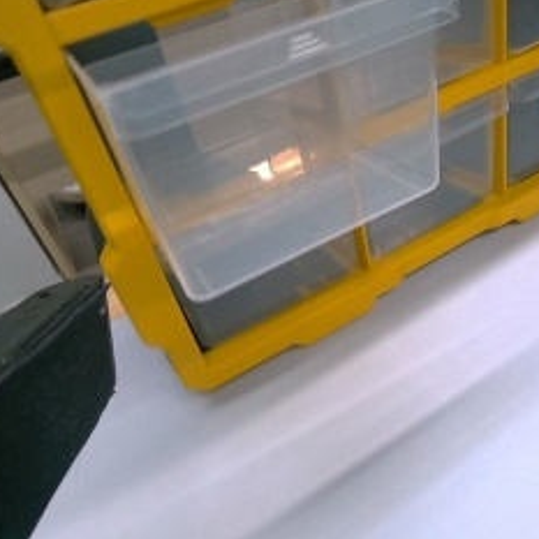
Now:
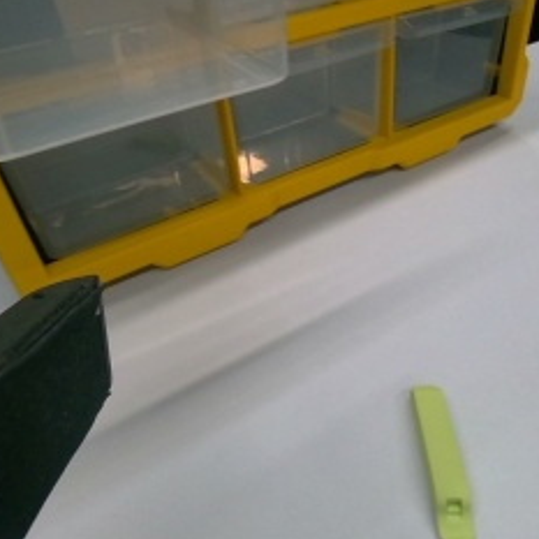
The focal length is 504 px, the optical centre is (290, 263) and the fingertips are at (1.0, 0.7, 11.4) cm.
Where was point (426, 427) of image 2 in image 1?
out of view
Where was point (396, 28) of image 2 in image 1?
[508, 96]
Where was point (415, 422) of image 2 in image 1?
out of view
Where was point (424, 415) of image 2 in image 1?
out of view
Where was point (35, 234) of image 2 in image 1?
[194, 328]
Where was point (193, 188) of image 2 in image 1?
[323, 267]
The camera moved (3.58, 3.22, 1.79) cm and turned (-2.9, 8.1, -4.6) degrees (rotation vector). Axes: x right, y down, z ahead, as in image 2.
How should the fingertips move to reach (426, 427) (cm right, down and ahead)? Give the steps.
Same point in image 1: out of view, so can't triangulate
Depth by eye ≈ 21.0 cm
Right of the camera = (x - centre x) * depth / focal length = (426 - 290) * 21.0 / 504 = 5.7 cm
Down from the camera = (y - centre y) * depth / focal length = (427 - 263) * 21.0 / 504 = 6.8 cm
Offset = (right, down, depth) - fingertips = (5.7, 6.8, 21.0) - (1.0, 0.7, 11.4) = (4.7, 6.1, 9.6) cm
If I closed now, would that point be between the fingertips? no
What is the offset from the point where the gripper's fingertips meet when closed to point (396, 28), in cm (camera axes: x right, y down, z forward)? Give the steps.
Same point in image 1: (508, 96)
Lens distortion: small
Corrected for the turn = (508, 96) rotated by (2.9, -8.1, 4.6) degrees = (444, 91)
Shift in y = 91 - 28 = 63 px
Pixels from centre = 91 - 263 = -172 px
Depth = (focal length * move down - pixels from centre * move ahead) / shift = (504 * 3.22 - (-172) * 1.79) / 63 = (1622.88 - (-307.88)) / 63 = 1930.76 / 63 = 30.6 cm
Right of the camera = (x - centre x) * depth / focal length = (396 - 290) * 30.6 / 504 = 6.4 cm
Down from the camera = (y - centre y) * depth / focal length = (28 - 263) * 30.6 / 504 = -14.3 cm
Offset = (right, down, depth) - fingertips = (6.4, -14.3, 30.6) - (1.0, 0.7, 11.4) = (5.4, -15.0, 19.2) cm
If I closed now, would that point be between the fingertips? no
